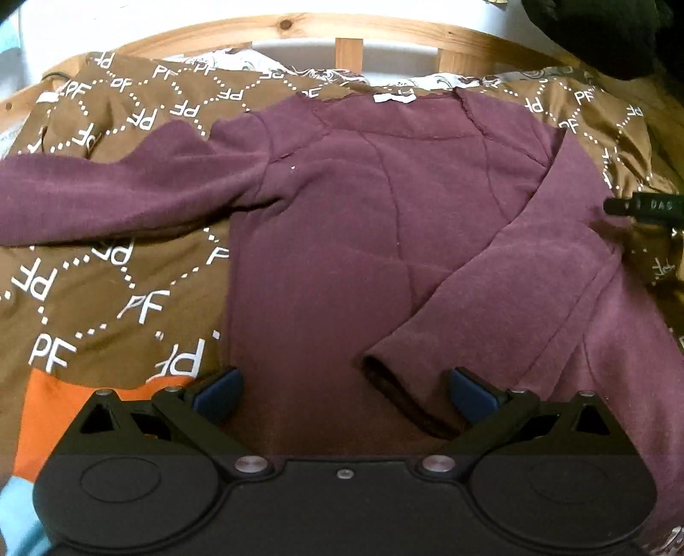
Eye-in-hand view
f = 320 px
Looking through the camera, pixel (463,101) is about 35 cm away.
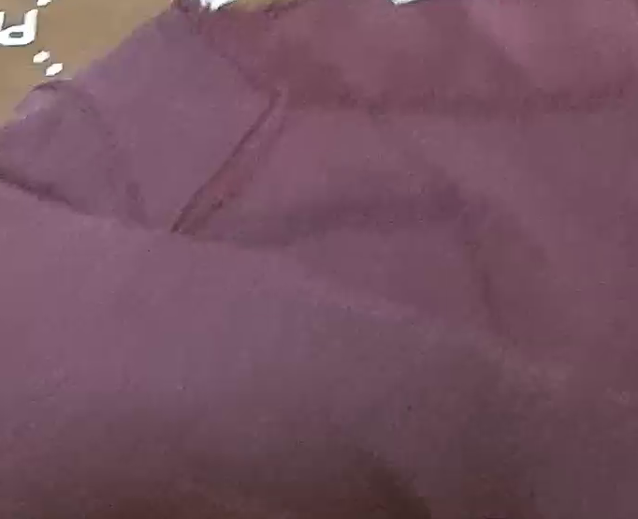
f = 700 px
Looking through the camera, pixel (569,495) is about 17 cm away.
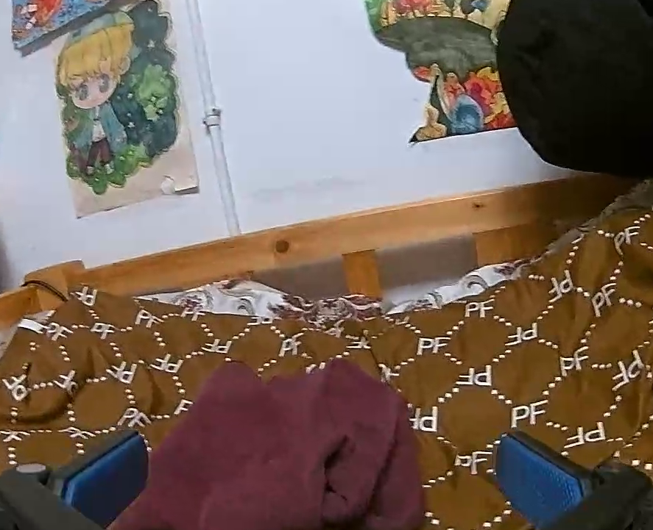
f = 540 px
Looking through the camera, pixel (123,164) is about 90 cm away.
